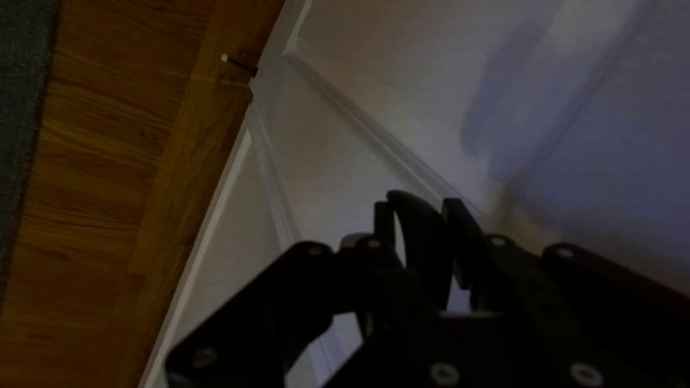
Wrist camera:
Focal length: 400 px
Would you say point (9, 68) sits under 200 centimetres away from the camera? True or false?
true
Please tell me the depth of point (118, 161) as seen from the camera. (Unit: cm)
The depth is 92.8 centimetres.
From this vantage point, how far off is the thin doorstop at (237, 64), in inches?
Looks like 35.5 inches.
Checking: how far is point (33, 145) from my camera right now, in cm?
Estimated at 85.6 centimetres.
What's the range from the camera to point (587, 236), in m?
Close to 0.184 metres.
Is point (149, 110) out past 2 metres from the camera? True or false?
false
